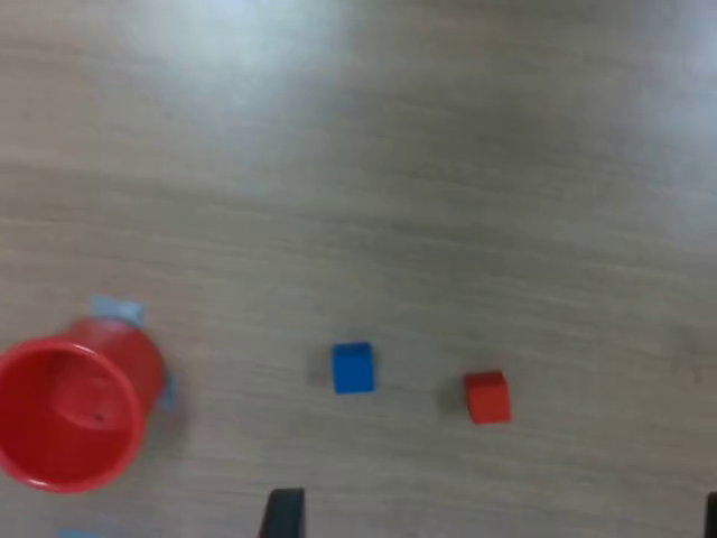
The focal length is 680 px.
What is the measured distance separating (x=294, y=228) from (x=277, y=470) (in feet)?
0.561

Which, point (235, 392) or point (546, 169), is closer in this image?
point (546, 169)

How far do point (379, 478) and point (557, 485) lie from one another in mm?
124

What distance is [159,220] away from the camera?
1.452 feet

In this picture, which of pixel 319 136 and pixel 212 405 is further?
pixel 212 405

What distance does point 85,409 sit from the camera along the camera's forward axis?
0.462 m

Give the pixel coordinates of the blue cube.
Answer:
(353, 367)

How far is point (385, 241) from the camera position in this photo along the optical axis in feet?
1.460

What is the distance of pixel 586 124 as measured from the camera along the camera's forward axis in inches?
16.90

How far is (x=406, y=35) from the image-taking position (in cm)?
41.9

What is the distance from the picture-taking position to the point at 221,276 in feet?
1.476

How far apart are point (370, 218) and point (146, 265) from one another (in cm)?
14.9

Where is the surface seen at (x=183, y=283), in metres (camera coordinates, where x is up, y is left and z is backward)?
(-0.008, 0.115, -0.451)

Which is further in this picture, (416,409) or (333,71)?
(416,409)

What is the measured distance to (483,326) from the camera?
0.457 metres

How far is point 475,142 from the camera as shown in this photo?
1.417ft

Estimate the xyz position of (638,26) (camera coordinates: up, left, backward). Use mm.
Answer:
(148, -169, -417)

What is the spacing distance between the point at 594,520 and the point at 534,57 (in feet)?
1.044
